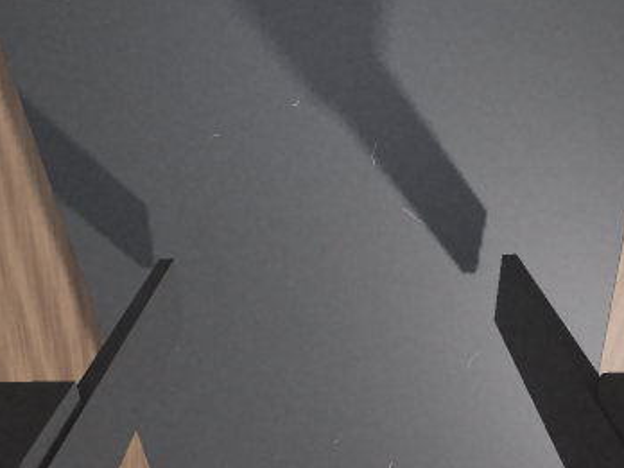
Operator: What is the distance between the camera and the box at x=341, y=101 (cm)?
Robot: 12.5 centimetres.
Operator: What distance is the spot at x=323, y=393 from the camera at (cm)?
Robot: 18.2 centimetres.
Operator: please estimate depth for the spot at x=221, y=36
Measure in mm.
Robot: 118 millimetres.
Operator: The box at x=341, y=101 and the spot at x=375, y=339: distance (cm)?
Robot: 8.4 centimetres.
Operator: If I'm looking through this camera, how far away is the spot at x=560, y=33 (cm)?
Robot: 11.1 centimetres.
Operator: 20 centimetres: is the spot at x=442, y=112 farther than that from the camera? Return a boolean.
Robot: False
